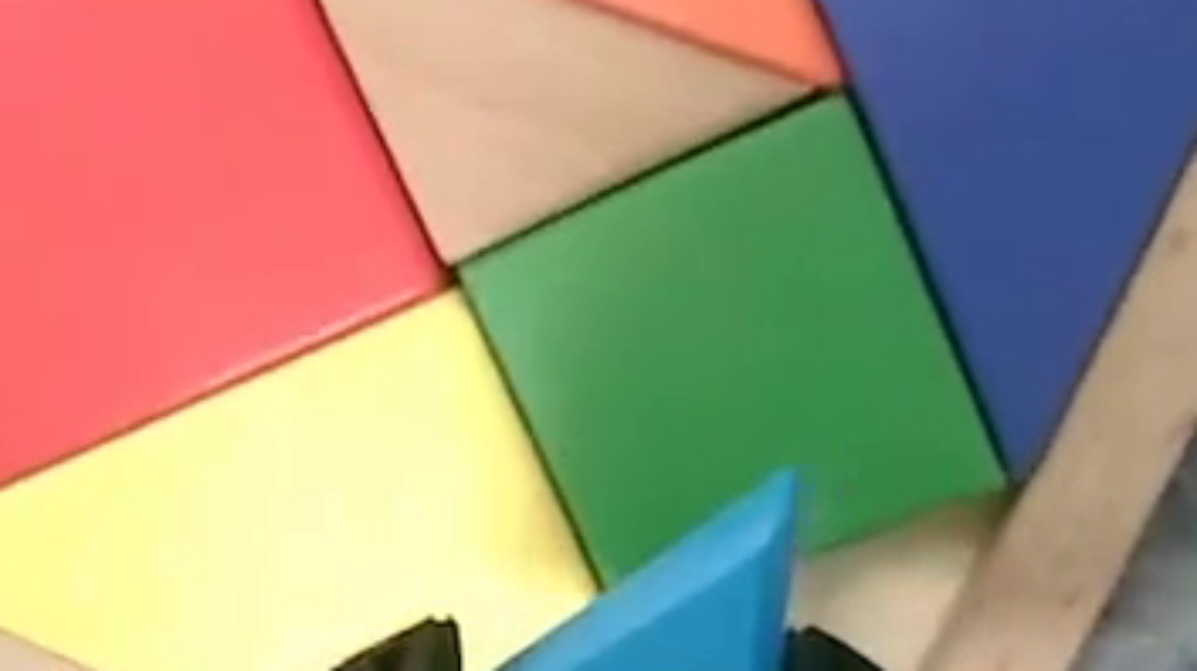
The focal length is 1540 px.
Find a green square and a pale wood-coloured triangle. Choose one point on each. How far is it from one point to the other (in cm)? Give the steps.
Green square: pixel (740, 320), depth ≈ 13.4 cm
Pale wood-coloured triangle: pixel (503, 99), depth ≈ 13.7 cm
Difference across the image ≈ 2.9 cm
Depth difference = 13.7 - 13.4 = 0.3 cm
Distance = √(difference across the image² + depth difference²) = √(2.9² + 0.3²) = 2.9 cm
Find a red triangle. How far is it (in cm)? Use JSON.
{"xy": [130, 171], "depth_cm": 14.6}
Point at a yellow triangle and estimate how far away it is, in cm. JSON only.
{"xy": [286, 557], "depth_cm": 15.6}
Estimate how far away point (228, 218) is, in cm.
14.5
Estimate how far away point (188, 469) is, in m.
0.155
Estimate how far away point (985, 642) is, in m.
0.135
